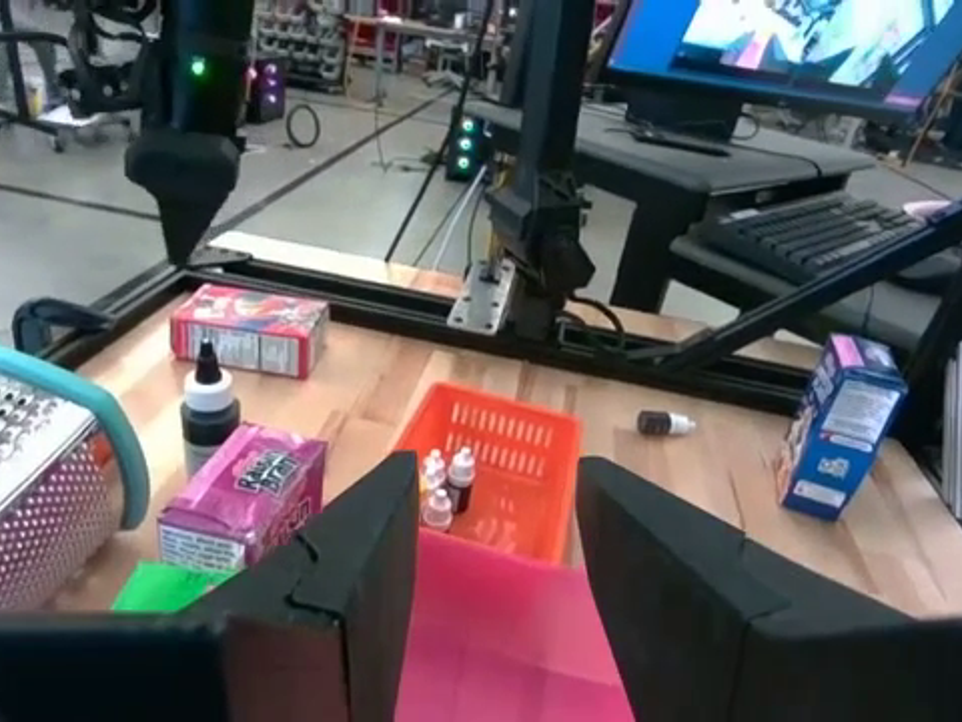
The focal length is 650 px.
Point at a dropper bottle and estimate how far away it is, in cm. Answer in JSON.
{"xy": [209, 408], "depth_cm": 37.5}
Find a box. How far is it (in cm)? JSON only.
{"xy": [856, 392], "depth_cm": 44.3}
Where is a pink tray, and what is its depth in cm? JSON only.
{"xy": [508, 660], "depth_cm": 35.4}
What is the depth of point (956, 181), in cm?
487.7
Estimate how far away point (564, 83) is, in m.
0.536
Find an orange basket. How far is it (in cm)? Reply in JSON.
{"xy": [522, 438], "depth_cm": 47.7}
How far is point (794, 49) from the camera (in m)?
0.892
